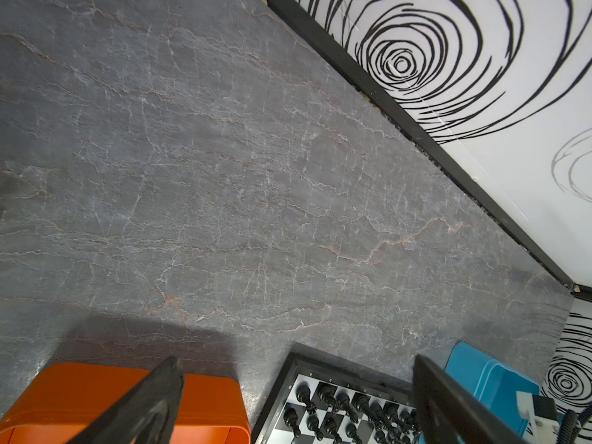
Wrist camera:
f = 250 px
In which direction and by how much should the end effector translate sideways to align with the orange tray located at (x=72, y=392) (centimetres)? Use signs: + is right. Answer: -17.3
How far does the arm still need to advance before the fingertips are even with the orange tray (centimetres)? Answer: 5.8
